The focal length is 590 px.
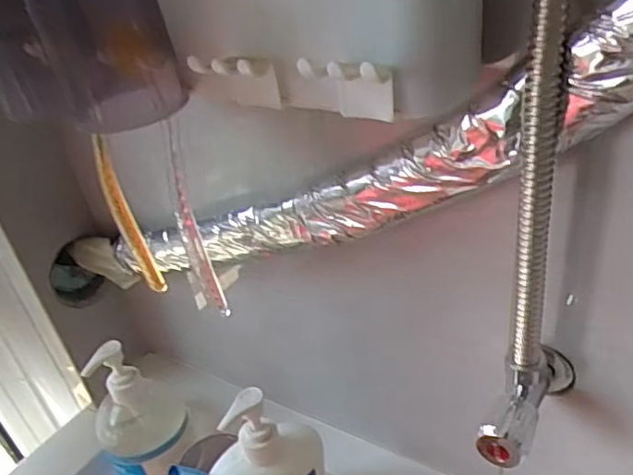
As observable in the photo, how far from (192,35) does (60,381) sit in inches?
25.72

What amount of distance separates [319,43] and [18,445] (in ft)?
2.542

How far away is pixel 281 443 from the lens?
0.446 m

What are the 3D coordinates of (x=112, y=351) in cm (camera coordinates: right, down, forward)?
(-18.3, 10.3, 53.8)

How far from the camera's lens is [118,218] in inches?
15.64

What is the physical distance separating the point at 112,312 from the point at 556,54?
54.0 centimetres

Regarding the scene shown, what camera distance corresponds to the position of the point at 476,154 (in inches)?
12.11

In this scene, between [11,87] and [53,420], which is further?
[53,420]

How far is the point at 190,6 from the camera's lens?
307 mm

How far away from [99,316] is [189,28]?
42.6 cm

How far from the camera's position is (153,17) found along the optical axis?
12.48 inches

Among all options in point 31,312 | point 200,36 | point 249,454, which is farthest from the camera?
point 31,312

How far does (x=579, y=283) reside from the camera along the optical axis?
13.56 inches

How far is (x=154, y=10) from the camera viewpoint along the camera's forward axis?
316 millimetres

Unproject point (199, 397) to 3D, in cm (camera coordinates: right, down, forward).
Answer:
(-12.4, 17.0, 62.4)

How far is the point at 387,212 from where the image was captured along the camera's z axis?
362 mm

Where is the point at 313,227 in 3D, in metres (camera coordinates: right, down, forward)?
(-0.001, -0.006, 0.402)

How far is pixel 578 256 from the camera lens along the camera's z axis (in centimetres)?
33.5

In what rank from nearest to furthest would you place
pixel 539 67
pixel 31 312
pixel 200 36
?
pixel 539 67, pixel 200 36, pixel 31 312

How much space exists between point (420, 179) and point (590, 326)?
144 mm

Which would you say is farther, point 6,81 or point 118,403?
point 118,403

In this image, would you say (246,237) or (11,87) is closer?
(11,87)
